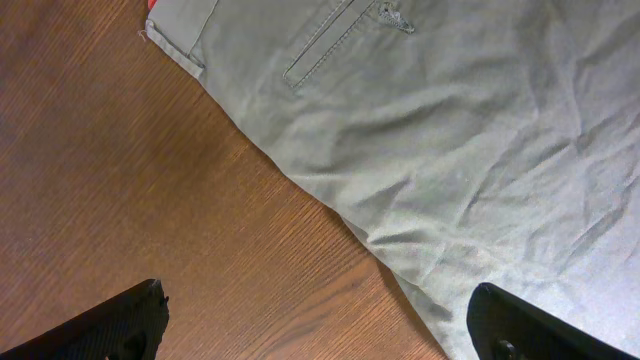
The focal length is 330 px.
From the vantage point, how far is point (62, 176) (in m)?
0.259

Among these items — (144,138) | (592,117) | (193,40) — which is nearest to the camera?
(592,117)

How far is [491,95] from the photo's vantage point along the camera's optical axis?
20.2 cm

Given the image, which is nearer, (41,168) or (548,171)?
(548,171)

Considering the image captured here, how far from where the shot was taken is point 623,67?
0.192 meters

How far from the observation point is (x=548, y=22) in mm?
195

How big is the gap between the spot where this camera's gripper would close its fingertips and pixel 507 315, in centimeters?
4.9

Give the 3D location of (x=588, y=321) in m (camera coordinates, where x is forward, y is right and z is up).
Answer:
(0.215, 0.182, -0.096)

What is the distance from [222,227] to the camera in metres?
0.253

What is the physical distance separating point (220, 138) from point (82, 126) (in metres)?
0.113

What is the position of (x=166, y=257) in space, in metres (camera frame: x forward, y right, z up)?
(0.258, -0.120, -0.063)

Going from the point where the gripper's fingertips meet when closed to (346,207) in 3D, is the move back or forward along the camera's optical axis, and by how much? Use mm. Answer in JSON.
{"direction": "forward", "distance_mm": 128}

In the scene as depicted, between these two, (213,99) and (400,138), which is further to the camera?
(213,99)

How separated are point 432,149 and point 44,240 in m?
0.312

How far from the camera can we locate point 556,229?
0.676 feet

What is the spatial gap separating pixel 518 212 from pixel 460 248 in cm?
4.3

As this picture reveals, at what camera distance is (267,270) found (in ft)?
0.831

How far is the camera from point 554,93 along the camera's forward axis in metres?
0.197

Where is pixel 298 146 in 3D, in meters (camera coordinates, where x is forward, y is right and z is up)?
(0.225, -0.013, 0.022)

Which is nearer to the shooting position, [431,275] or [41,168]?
[431,275]

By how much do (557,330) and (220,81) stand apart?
22.9cm

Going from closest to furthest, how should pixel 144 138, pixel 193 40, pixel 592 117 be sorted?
pixel 592 117 → pixel 193 40 → pixel 144 138

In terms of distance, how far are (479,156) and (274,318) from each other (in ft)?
0.630

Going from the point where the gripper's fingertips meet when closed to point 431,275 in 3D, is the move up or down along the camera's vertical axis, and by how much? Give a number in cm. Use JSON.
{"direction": "down", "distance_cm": 3.1}

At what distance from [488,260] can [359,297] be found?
0.096m

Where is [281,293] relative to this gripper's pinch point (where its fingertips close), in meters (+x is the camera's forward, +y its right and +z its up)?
(0.159, -0.028, -0.055)

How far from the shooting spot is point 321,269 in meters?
0.250
